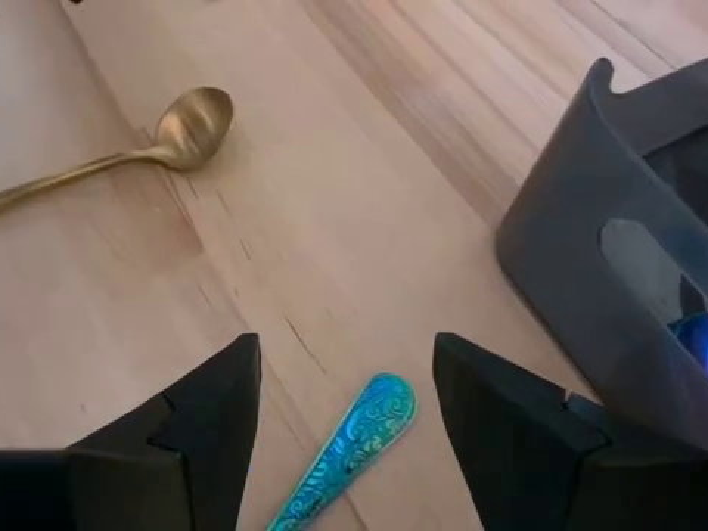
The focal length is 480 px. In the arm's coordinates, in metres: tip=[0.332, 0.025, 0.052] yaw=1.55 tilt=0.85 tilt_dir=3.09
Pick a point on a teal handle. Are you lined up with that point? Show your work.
Teal handle: at (379, 415)
Spot straight below the gripper: (331, 413)
Error right in the image ~ 0.017 m
Error up in the image ~ -0.001 m
Image right, in the arm's axes = (cos(yaw), sin(yaw)) = (cos(1.55), sin(1.55)) = (0.021, 1.000)
Image up, in the arm's axes = (-sin(yaw), cos(yaw)) = (-1.000, 0.021)
Move = error right * image right + error up * image up = 0.017 * (0.021, 1.000) + (-0.001) * (-1.000, 0.021) = (0.001, 0.017) m
New position = tip + move = (0.332, 0.025) + (0.001, 0.017) = (0.333, 0.042) m
Length of the move = sqrt(0.001**2 + 0.017**2) = 0.017 m
Lined up (within 0.02 m)? 0.017 < 0.02, so yes
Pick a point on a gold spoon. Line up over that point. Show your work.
Gold spoon: at (192, 126)
Spot straight below the gripper: (331, 413)
Error right in the image ~ -0.060 m
Error up in the image ~ 0.116 m
Image right, in the arm's axes = (cos(yaw), sin(yaw)) = (cos(1.55), sin(1.55)) = (0.021, 1.000)
Image up, in the arm's axes = (-sin(yaw), cos(yaw)) = (-1.000, 0.021)
Move = error right * image right + error up * image up = -0.060 * (0.021, 1.000) + 0.116 * (-1.000, 0.021) = (-0.117, -0.058) m
New position = tip + move = (0.332, 0.025) + (-0.117, -0.058) = (0.215, -0.033) m
Length of the move = sqrt((-0.117)**2 + (-0.058)**2) = 0.131 m
Lined up already (within 0.02 m)? 0.131 >= 0.02, so no
